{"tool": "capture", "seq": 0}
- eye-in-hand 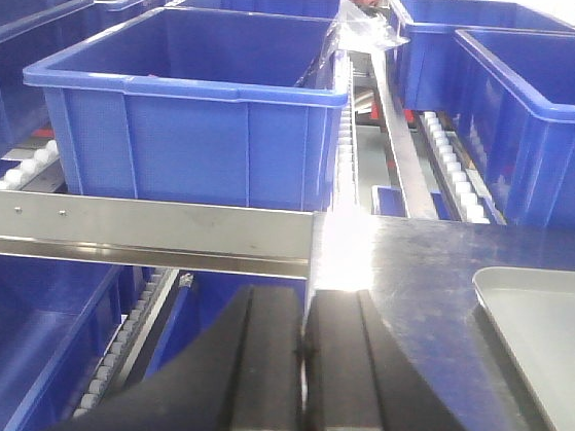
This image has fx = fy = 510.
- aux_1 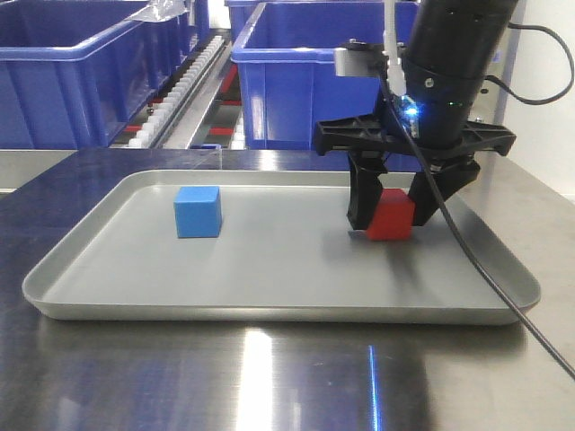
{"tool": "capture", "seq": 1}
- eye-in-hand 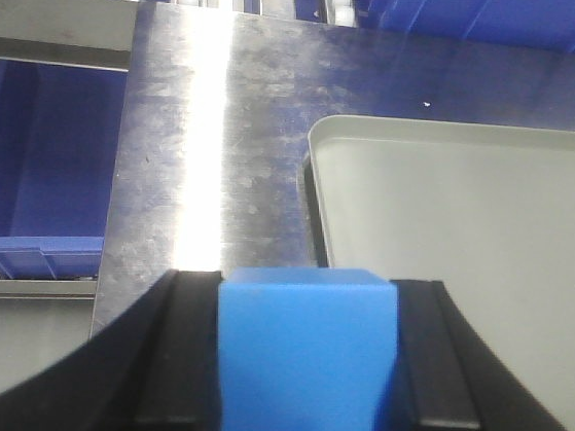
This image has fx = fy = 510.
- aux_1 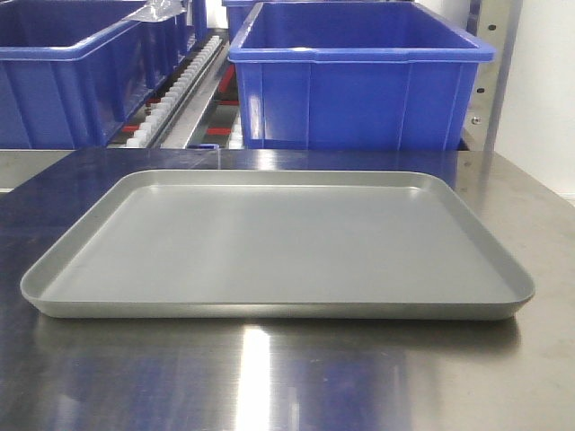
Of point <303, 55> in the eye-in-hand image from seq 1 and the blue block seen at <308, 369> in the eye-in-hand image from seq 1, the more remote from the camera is point <303, 55> in the eye-in-hand image from seq 1.
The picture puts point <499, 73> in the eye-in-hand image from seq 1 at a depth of 50.9 cm.
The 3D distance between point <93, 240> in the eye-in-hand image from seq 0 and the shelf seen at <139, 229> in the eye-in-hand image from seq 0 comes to 6.4 cm.
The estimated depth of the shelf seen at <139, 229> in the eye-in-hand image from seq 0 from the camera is 62.2 cm.
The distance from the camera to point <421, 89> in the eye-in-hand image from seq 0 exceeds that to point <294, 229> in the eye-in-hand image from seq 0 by 34.1 cm.
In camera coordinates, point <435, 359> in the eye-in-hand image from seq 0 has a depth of 35.6 cm.
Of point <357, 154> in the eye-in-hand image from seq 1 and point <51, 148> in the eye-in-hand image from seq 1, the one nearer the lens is point <357, 154> in the eye-in-hand image from seq 1.
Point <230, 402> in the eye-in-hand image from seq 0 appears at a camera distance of 7.5 cm.
